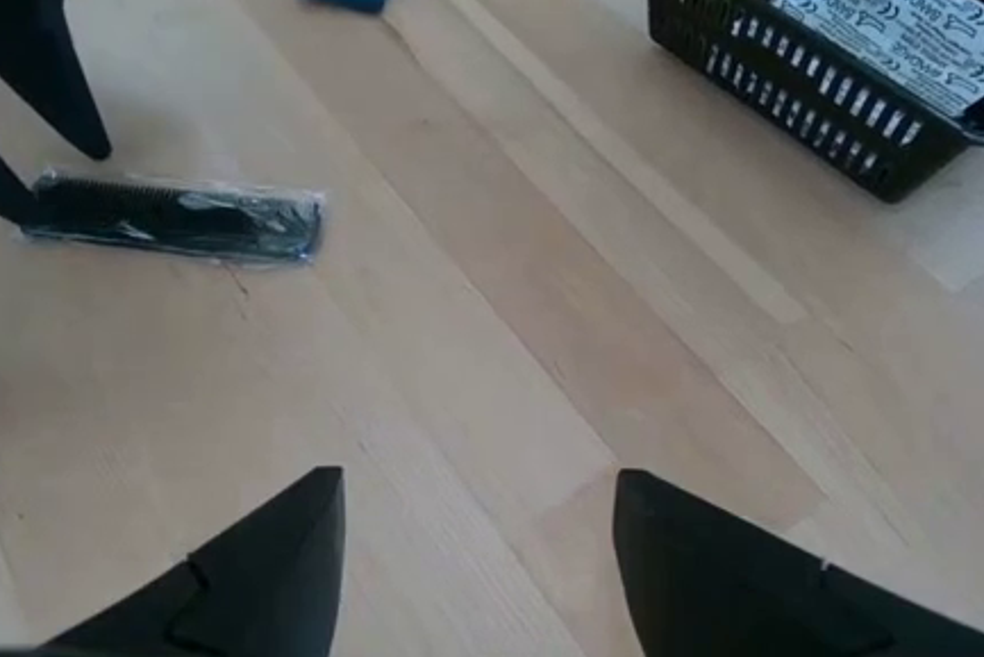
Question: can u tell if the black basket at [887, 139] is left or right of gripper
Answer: It's right for the black basket at [887, 139].

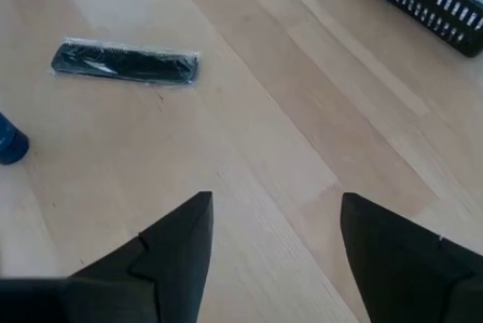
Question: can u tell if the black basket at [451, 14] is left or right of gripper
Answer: It's right for the black basket at [451, 14].

